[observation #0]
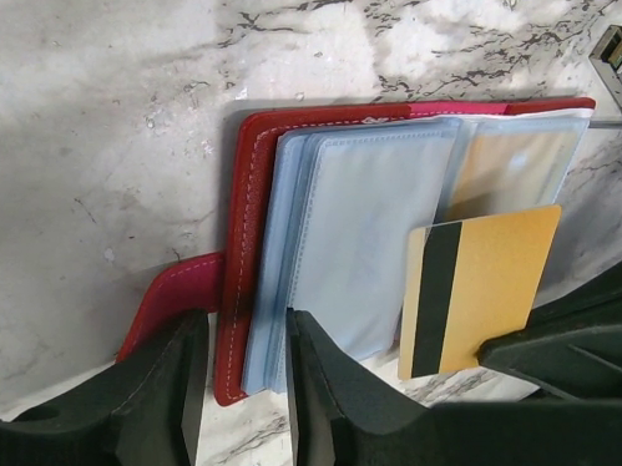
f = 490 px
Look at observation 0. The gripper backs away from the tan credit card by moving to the left.
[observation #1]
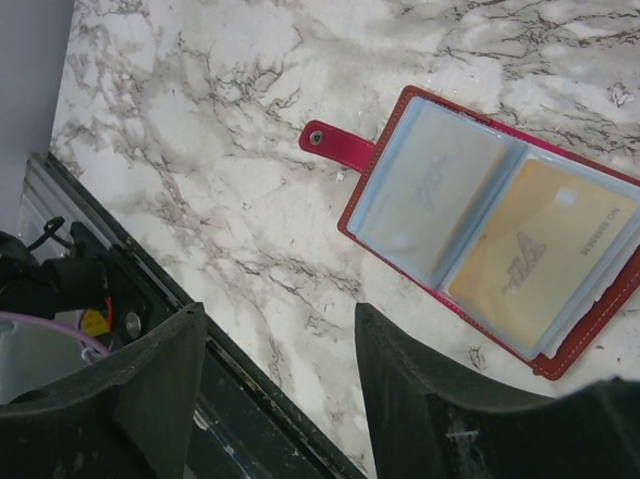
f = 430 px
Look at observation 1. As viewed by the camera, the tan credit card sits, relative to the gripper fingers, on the right.
